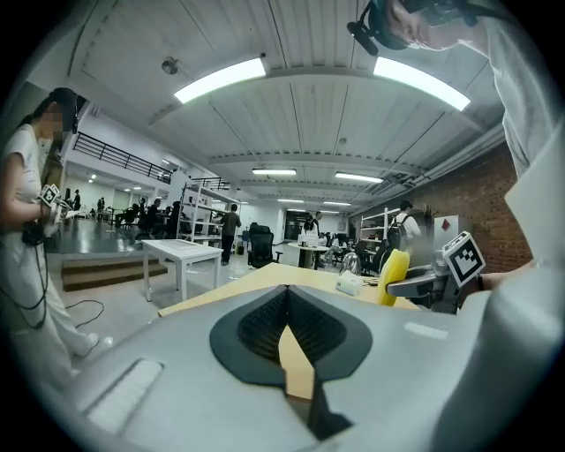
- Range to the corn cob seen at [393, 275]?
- Approximately 0.21 m.
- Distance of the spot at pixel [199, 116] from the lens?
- It's 1.75 m away.
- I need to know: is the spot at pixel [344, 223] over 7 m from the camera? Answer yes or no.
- no
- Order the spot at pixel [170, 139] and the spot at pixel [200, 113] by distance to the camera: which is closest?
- The spot at pixel [200, 113], by the look of it.
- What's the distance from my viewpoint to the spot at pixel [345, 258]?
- The camera is 0.88 m from the spot at pixel [345, 258].
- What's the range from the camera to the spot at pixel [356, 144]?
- Looks like 2.22 m.
